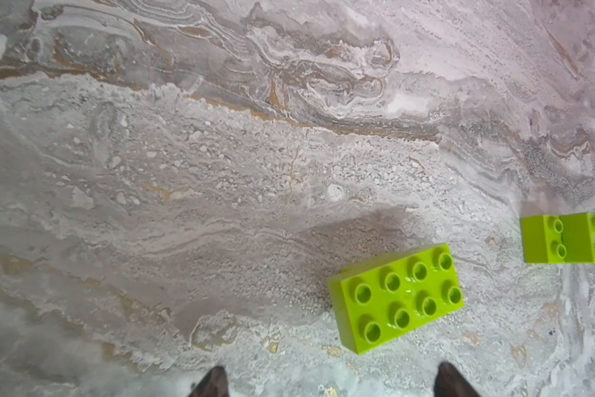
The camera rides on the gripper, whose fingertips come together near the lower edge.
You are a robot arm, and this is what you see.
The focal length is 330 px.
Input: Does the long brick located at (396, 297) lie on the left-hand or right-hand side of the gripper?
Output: Right
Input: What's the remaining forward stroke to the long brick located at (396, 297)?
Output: About 5.8 centimetres
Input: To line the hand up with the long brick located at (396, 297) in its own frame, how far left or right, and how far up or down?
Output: 3.0 centimetres to the right, 2.5 centimetres down
